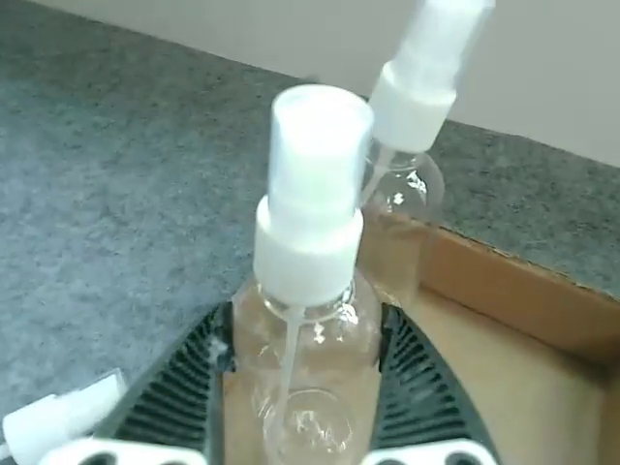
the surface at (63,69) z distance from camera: 364 millimetres
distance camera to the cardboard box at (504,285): 195 millimetres
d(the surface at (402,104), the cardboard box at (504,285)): 113 millimetres
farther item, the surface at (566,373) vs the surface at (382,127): the surface at (566,373)
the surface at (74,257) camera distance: 234 millimetres
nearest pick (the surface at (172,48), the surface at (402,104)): the surface at (402,104)
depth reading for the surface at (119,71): 364 millimetres
